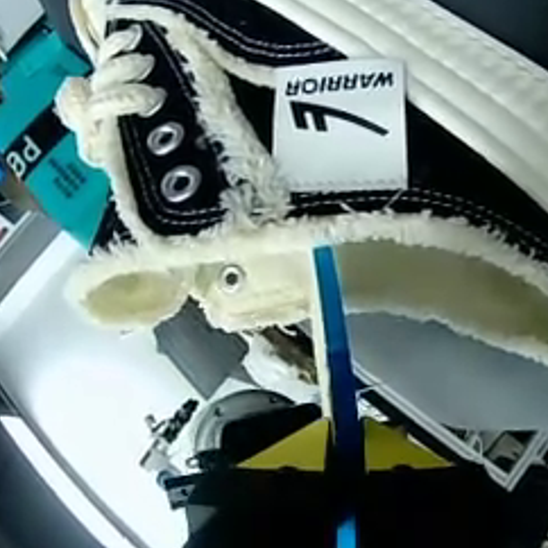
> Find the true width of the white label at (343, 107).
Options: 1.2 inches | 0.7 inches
1.2 inches
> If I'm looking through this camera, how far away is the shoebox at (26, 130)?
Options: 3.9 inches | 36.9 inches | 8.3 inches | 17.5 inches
17.5 inches
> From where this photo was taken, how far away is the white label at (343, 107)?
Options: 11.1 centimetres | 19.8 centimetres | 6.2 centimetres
11.1 centimetres
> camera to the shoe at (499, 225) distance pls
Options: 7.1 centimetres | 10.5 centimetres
10.5 centimetres
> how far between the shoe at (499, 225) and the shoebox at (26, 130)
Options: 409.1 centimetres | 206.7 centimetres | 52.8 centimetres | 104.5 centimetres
52.8 centimetres
